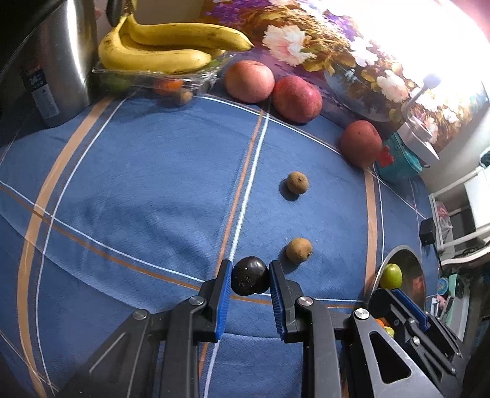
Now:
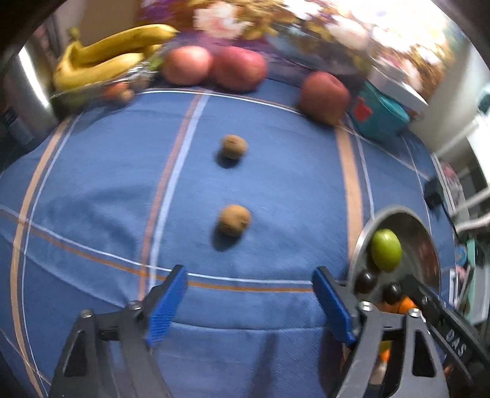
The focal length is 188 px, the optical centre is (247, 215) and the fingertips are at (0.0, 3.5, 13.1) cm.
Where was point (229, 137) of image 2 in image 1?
[297, 175]
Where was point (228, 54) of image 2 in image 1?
[293, 84]
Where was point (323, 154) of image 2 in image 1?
[356, 196]
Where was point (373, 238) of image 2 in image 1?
[384, 270]
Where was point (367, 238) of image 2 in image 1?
[382, 270]
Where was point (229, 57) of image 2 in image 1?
[294, 87]
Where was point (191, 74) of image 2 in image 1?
[255, 92]
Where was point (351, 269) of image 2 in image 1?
[368, 293]
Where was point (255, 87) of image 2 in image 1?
[309, 121]
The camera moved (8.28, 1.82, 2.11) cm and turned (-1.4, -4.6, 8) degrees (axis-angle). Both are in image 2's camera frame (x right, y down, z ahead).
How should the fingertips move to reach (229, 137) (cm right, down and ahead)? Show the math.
In image 1: (297, 175)
Lens distortion: small
Corrected for the turn = (297, 175) rotated by (1.4, 4.6, -8) degrees = (307, 161)
Parallax in x = 307 - 229 = 78 px
Pixels from centre = 307 - 247 = 60 px
Depth = (focal length × move right - pixels from centre × move ahead) / parallax = (188 × 8.28 - 60 × 2.11) / 78 = (1556.64 - 126.6) / 78 = 1430.04 / 78 = 18.3 cm
Right of the camera ≈ -1.9 cm
Down from the camera ≈ -8.1 cm
Offset = (right, down, depth) - fingertips = (-1.9, -8.1, 18.3) - (0.0, 3.5, 13.1) = (-1.9, -11.6, 5.2) cm
Is that point where the fingertips would close? no
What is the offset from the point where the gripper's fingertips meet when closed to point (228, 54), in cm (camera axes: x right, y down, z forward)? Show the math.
In image 1: (293, 84)
Lens distortion: too large to triangulate
Depth ≈ 18.5 cm
Right of the camera ≈ -2.7 cm
Down from the camera ≈ -21.8 cm
Offset = (right, down, depth) - fingertips = (-2.7, -21.8, 18.5) - (0.0, 3.5, 13.1) = (-2.7, -25.3, 5.4) cm
Is that point where the fingertips would close? no
